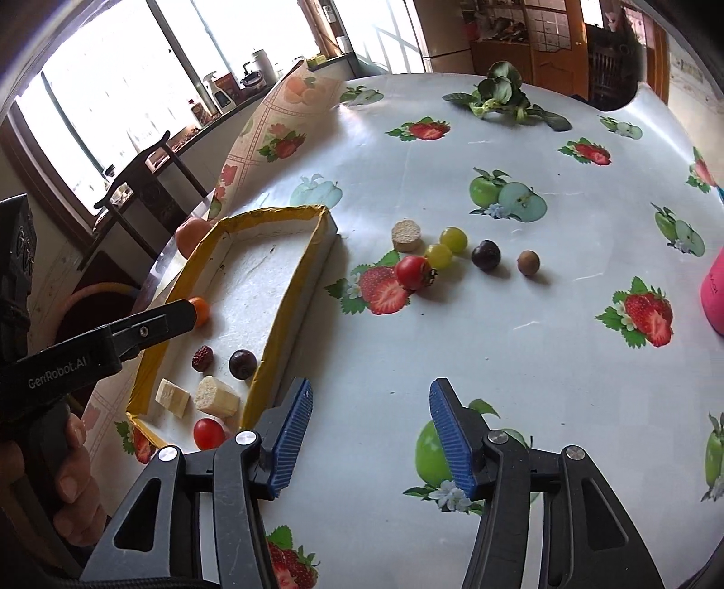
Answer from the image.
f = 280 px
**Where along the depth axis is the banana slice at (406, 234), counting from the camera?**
Roughly 26.5 cm.

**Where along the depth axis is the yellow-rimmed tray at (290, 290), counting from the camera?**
Roughly 23.2 cm.

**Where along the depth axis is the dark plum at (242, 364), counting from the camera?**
Roughly 22.8 cm.

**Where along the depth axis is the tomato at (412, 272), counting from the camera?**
Roughly 22.9 cm.

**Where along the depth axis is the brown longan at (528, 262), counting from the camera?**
Roughly 20.7 cm.

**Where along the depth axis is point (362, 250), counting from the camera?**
Roughly 29.1 cm.

